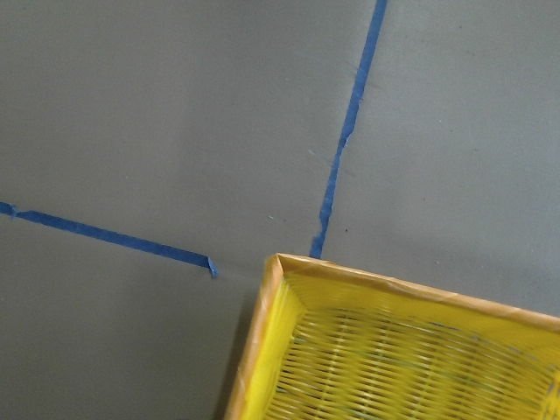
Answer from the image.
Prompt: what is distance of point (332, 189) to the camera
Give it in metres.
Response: 0.364 m

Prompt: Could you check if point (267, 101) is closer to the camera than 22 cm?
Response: no

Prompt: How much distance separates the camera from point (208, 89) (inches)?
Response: 14.8 in

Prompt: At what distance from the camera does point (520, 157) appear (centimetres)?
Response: 36.5 cm

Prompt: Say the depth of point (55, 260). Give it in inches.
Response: 14.2 in

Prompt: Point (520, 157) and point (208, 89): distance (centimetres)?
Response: 29.1 cm

